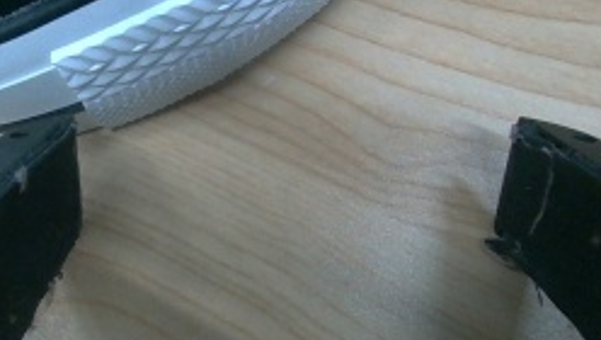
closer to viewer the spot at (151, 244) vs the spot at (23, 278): the spot at (23, 278)
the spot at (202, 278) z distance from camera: 99 millimeters
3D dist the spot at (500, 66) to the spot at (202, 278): 81 millimeters
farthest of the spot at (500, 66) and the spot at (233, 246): the spot at (500, 66)
